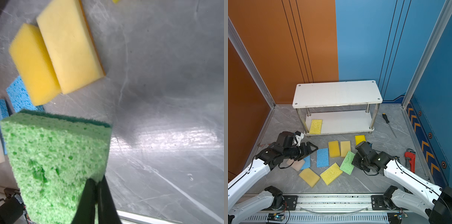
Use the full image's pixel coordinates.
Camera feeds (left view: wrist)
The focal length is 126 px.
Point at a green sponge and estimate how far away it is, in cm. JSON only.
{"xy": [55, 153], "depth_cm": 8.0}
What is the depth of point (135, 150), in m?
0.181
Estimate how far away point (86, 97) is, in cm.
20.4
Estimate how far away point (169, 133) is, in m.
0.154
